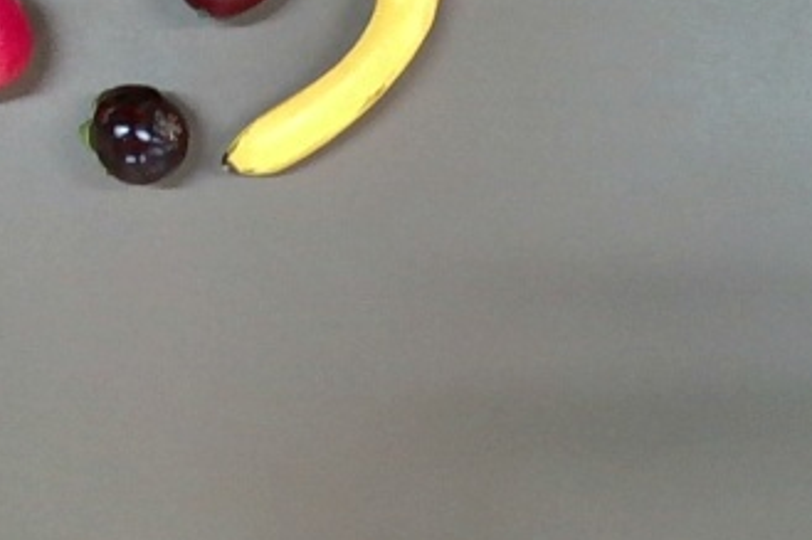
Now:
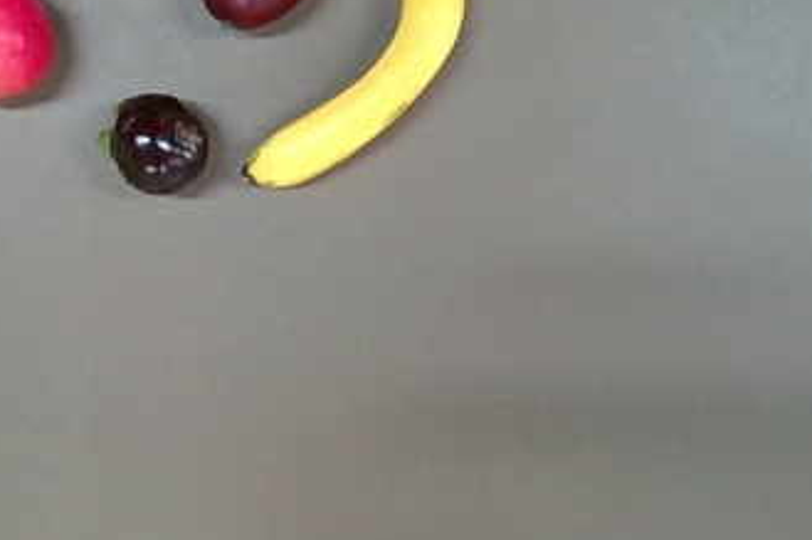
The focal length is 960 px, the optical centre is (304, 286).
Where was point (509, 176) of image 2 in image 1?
[490, 159]
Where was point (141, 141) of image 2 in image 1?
[120, 131]
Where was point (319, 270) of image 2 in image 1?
[303, 257]
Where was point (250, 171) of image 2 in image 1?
[230, 159]
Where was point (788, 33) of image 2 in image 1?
[766, 9]
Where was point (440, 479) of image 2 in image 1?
[429, 464]
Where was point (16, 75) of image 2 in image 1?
out of view
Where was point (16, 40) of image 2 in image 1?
out of view
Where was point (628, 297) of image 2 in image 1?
[612, 277]
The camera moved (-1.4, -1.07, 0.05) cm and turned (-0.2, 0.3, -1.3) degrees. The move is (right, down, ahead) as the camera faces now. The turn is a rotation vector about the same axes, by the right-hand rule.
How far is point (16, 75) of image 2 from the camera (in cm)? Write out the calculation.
Match in image 1: out of view, so can't triangulate
Depth ~ 56.2 cm
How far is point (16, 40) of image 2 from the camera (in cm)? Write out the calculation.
Match in image 1: out of view, so can't triangulate
Depth ~ 55.2 cm
